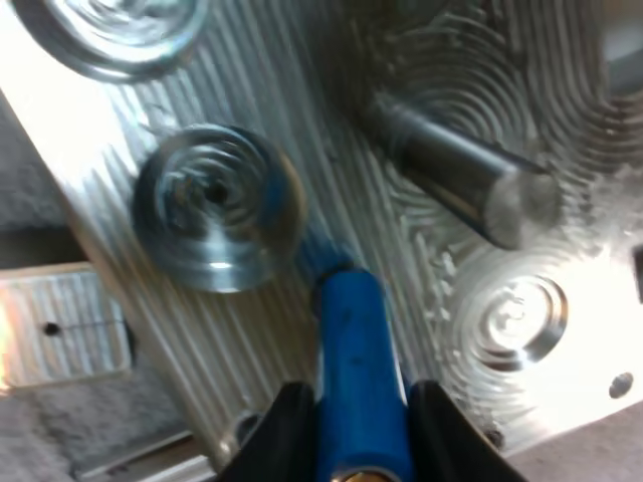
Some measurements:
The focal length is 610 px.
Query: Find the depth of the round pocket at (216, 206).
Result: Estimated at 15.0 centimeters.
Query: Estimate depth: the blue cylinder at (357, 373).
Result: Looks like 10.4 centimeters.
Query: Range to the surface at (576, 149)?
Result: Approximately 16.1 centimeters.
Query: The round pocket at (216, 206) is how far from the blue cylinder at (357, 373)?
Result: Estimated: 6.5 centimeters.
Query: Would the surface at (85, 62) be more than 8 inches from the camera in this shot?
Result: no
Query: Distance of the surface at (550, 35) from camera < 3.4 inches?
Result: no
